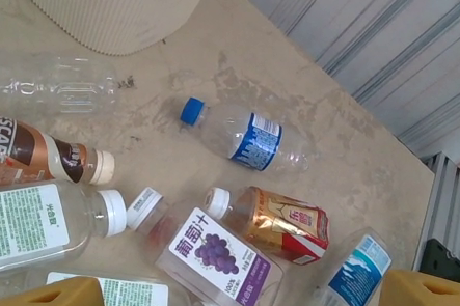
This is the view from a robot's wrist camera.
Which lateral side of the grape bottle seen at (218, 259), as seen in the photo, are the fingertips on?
right
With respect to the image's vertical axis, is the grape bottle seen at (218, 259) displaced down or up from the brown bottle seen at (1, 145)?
down
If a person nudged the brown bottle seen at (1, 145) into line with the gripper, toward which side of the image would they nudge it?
right
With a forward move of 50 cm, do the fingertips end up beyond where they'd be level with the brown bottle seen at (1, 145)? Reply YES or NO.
YES
